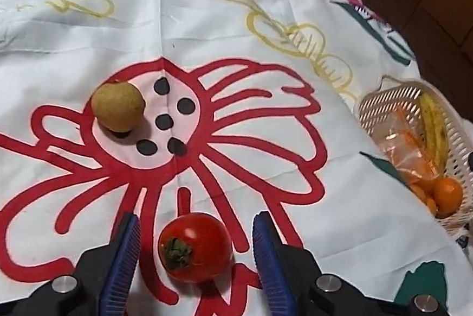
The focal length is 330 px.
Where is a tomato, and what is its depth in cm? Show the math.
Pixel: (195, 247)
Edges: (159, 257), (230, 239)
Size in pixels = √((230 - 159)² + (257 - 239)²) = 73 px
Physical size ≈ 2.8 cm
Distance from the camera = focal length × physical size / size in pixels = 330 × 2.8 / 73 = 12.7 cm
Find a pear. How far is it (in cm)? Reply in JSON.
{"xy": [119, 106], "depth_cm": 16.9}
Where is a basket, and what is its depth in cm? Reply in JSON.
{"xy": [462, 162], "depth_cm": 29.0}
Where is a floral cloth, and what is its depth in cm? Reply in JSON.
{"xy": [34, 52], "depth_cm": 19.0}
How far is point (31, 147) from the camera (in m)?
0.154
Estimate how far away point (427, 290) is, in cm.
11.8
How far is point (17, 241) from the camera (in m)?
0.121
